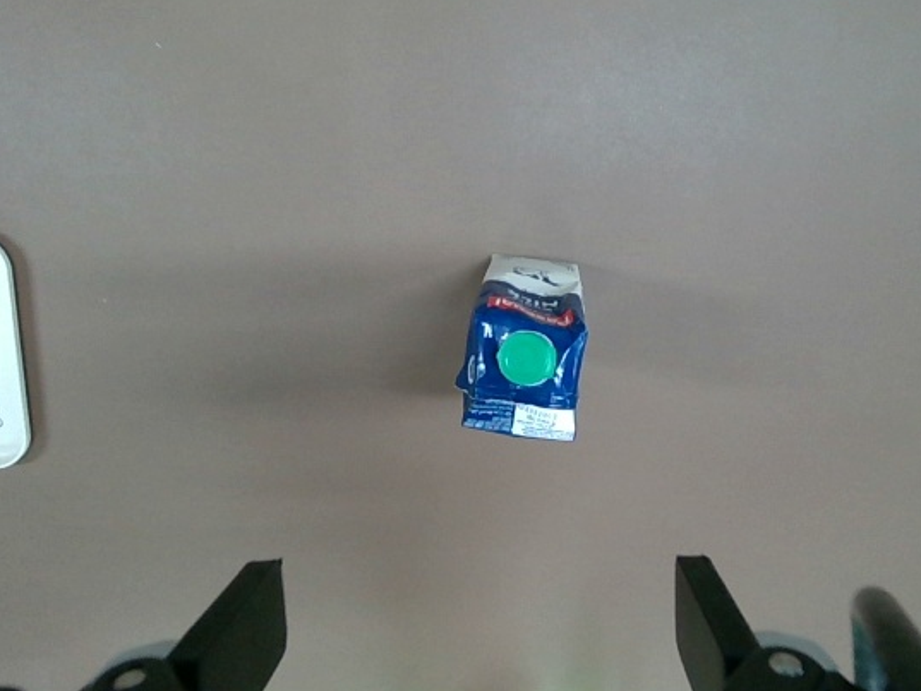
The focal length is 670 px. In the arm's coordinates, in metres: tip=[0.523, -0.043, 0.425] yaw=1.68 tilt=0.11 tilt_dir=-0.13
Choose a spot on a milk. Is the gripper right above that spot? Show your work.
Milk: at (523, 364)
Spot straight below the gripper: (510, 343)
Gap right in the image ~ 0.008 m
Gap up in the image ~ -0.011 m
Image right, in the arm's axes = (cos(yaw), sin(yaw)) = (cos(1.68), sin(1.68)) = (-0.109, 0.994)
Image up, in the arm's axes = (-sin(yaw), cos(yaw)) = (-0.994, -0.109)
Move = gap right * image right + gap up * image up = 0.008 * (-0.109, 0.994) + (-0.011) * (-0.994, -0.109) = (0.010, 0.009) m
New position = tip + move = (0.523, -0.043) + (0.010, 0.009) = (0.533, -0.034) m
Distance to move = sqrt(0.010**2 + 0.009**2) = 0.013 m
Lined up (within 0.02 m)? 0.013 < 0.02, so yes
